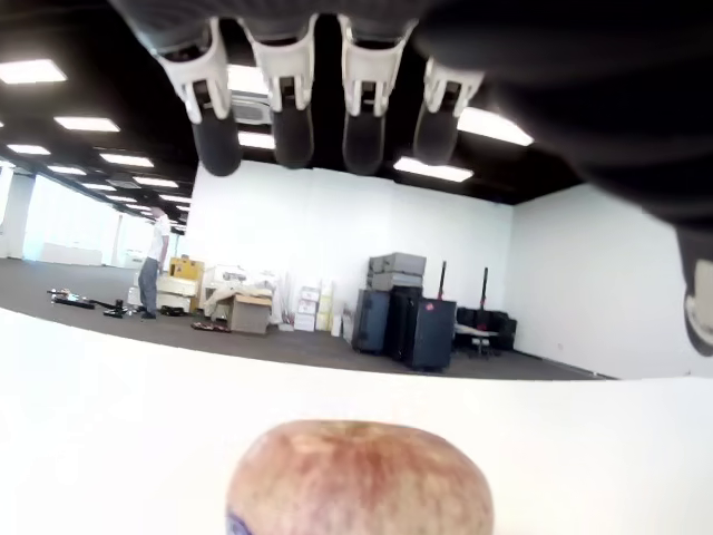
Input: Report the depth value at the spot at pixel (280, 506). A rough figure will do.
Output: 10 centimeters
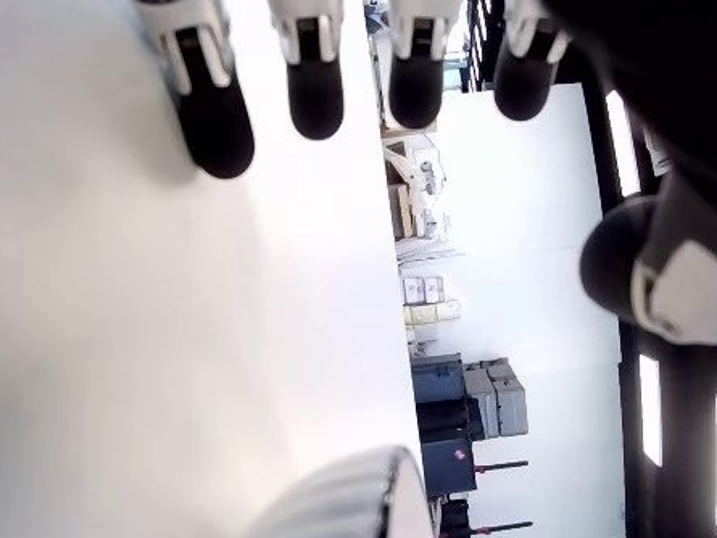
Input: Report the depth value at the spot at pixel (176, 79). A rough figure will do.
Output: 13 centimeters
